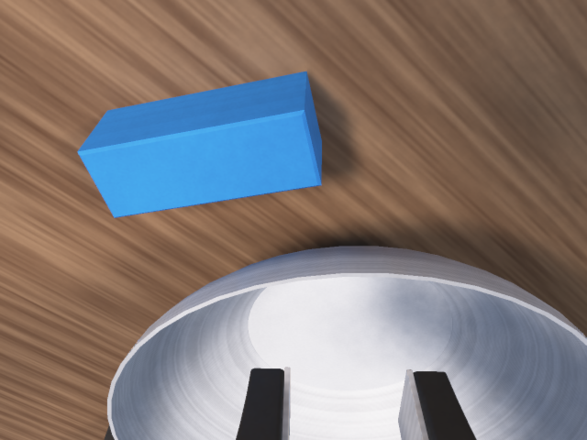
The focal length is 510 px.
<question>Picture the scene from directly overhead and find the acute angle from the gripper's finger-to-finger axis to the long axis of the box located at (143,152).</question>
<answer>13 deg</answer>
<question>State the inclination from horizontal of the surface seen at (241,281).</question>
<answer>76 deg</answer>
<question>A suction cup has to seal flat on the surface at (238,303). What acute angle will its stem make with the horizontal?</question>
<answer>51 deg</answer>
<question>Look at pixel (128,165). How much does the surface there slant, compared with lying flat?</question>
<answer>0 deg</answer>
